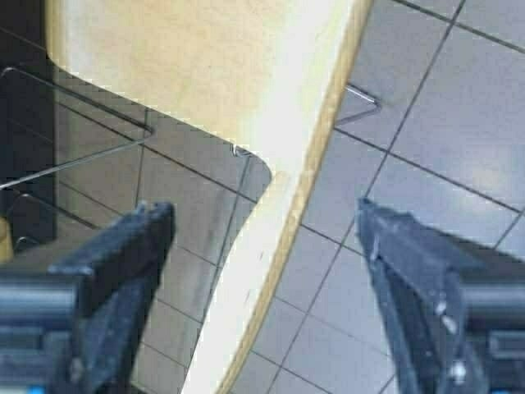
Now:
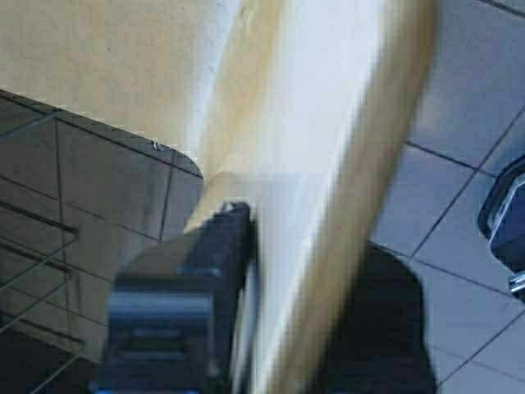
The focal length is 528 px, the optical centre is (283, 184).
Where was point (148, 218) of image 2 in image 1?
[210, 243]
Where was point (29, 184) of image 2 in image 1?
[111, 204]
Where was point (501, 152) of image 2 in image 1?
out of view
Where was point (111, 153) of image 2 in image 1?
[185, 179]
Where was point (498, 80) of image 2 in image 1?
out of view
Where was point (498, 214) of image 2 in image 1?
out of view
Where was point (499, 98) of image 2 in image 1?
out of view
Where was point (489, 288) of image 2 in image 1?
out of view
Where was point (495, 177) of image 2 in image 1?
out of view
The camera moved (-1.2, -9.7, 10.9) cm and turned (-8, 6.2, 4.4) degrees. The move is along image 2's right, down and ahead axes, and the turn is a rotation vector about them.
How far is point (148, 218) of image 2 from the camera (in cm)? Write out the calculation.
Same point in image 1: (210, 243)
Lens distortion: small
Corrected for the turn = (210, 243) rotated by (8, -6.2, -4.4) degrees = (153, 177)
Shift in y = 177 - 218 = -41 px
Pixels from centre = 177 - 184 = -7 px
Depth = (focal length × move down - pixels from centre × move ahead) / shift = (528 × (-9.7) - (-7) × 10.9) / (-41) = (-5121.6 - (-76.3)) / (-41) = -5045.3 / (-41) = 123.1 cm
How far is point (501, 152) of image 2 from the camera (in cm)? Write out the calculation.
Same point in image 1: out of view, so can't triangulate
Estimated depth ≈ 93.4 cm
